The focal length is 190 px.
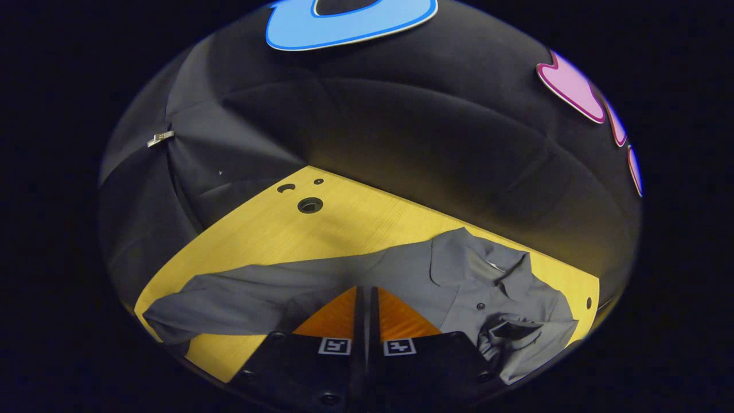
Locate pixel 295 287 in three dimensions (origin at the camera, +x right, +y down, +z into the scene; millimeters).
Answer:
(-100, 119, 219)

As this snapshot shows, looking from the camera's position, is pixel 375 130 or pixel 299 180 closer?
pixel 375 130

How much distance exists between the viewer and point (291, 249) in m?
0.275

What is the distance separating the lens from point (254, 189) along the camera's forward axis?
50.4 centimetres

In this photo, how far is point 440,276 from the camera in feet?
0.823

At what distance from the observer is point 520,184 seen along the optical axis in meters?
0.206

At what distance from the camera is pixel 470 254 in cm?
27.4

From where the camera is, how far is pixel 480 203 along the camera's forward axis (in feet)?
0.954

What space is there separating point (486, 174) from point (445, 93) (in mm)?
147

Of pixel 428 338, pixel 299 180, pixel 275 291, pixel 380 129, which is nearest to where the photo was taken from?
pixel 428 338

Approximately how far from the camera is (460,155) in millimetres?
231

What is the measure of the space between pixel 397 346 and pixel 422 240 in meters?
0.268

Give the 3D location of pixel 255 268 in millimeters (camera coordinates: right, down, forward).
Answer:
(-168, 97, 225)

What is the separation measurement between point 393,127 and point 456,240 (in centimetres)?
23.3

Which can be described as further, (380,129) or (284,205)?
(284,205)

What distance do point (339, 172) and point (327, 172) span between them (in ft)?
0.153

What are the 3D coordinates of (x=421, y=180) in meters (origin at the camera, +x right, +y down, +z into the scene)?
(0.098, -0.063, 0.326)

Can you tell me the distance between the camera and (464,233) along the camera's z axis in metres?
0.294

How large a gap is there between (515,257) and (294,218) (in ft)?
1.465

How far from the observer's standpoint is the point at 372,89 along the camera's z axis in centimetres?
19.9

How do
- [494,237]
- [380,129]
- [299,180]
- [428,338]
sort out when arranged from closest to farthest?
[428,338]
[380,129]
[494,237]
[299,180]

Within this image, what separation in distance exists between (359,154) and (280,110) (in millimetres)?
211

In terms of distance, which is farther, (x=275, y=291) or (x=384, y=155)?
(x=384, y=155)
